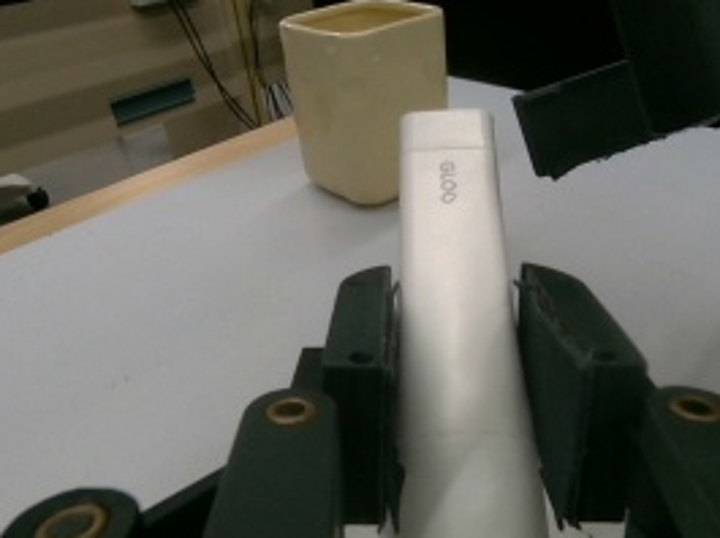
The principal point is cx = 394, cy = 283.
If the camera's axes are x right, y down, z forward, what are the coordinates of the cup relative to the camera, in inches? (-0.7, -4.2, 13.2)
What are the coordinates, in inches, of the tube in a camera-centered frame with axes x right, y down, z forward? (0.3, -0.3, 3.8)
